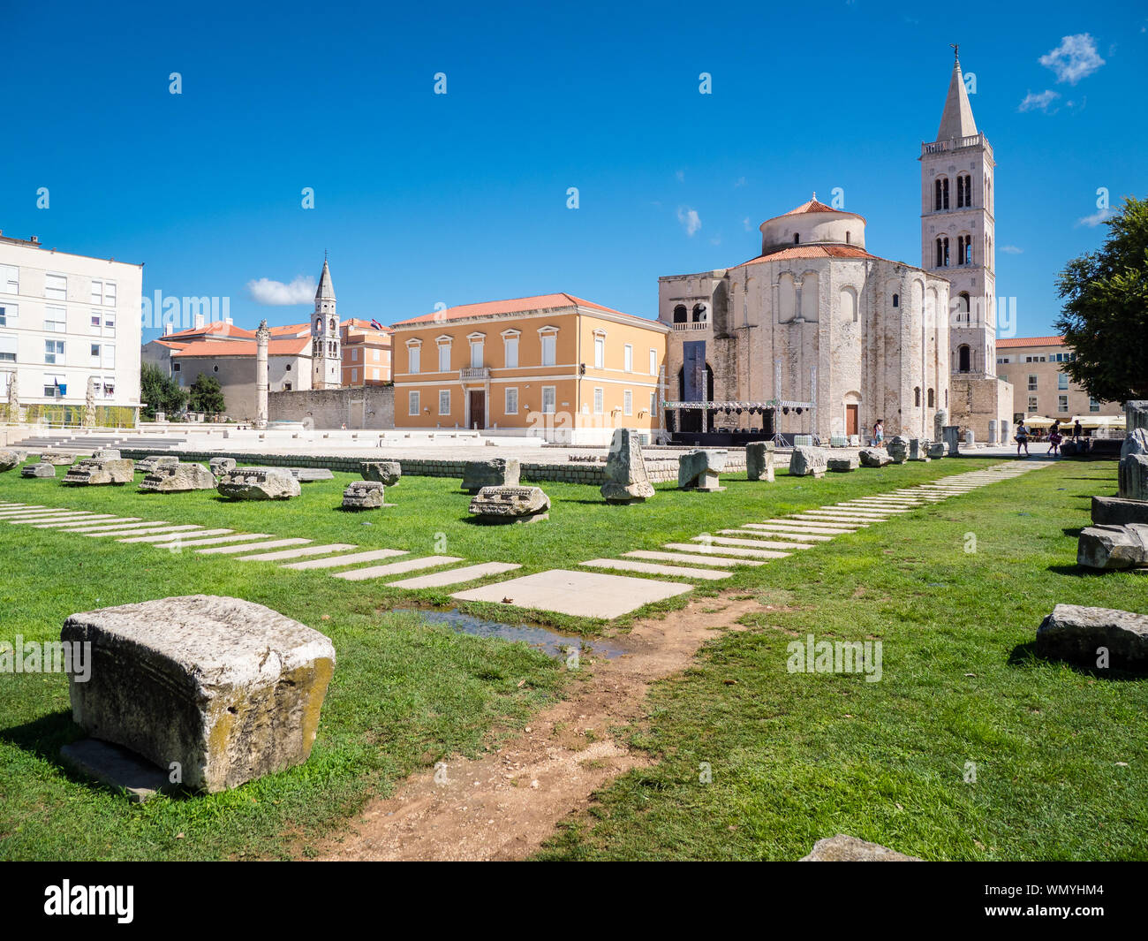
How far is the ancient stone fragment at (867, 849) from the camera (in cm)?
198.0
